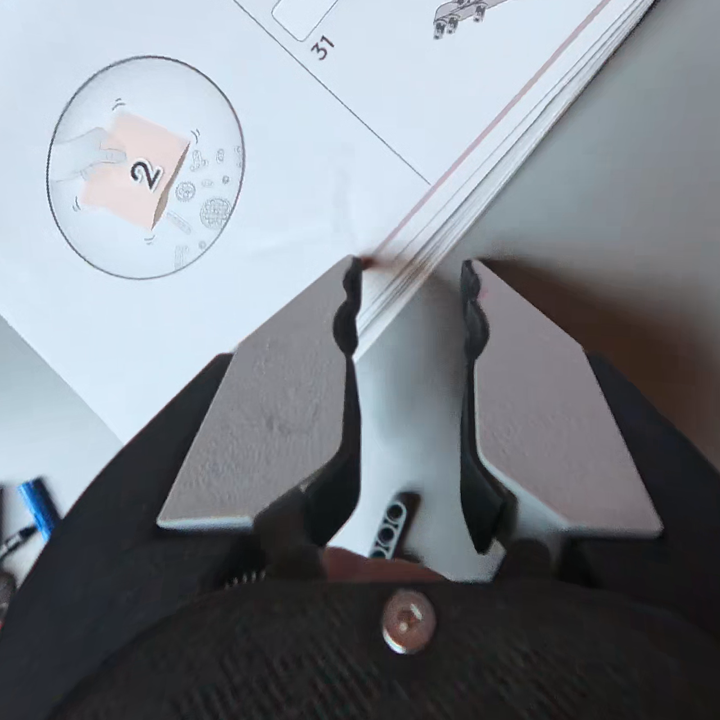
Query: What distance is the point at x=96, y=277 from the camera at?
Result: ~18.6 centimetres
Query: How far away from the viewer does the open instruction booklet @ x=224, y=59 sit?
Result: ~16.1 centimetres
Query: Figure out whether the point at x=124, y=186 or the point at x=645, y=386 is nearer the camera.
Result: The point at x=645, y=386
Query: Pick the farther one: the point at x=69, y=386 or the point at x=374, y=127.
Result: The point at x=69, y=386
Query: Between the open instruction booklet @ x=224, y=59 and the point at x=69, y=386, what's the distance?
Result: ~13.9 centimetres
